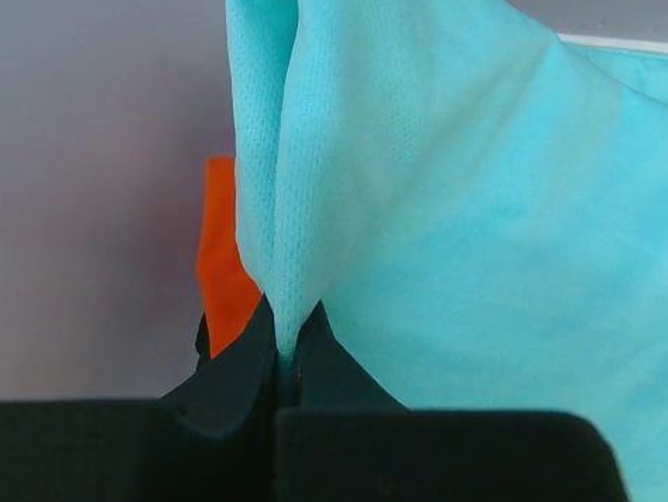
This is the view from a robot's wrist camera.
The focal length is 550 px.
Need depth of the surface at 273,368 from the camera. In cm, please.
9.4 cm
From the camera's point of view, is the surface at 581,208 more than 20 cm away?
yep
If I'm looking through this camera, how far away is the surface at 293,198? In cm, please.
11.3 cm
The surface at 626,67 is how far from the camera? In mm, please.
330 mm
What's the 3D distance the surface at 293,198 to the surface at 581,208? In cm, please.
19.9 cm
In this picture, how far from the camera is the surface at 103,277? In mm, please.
290 mm
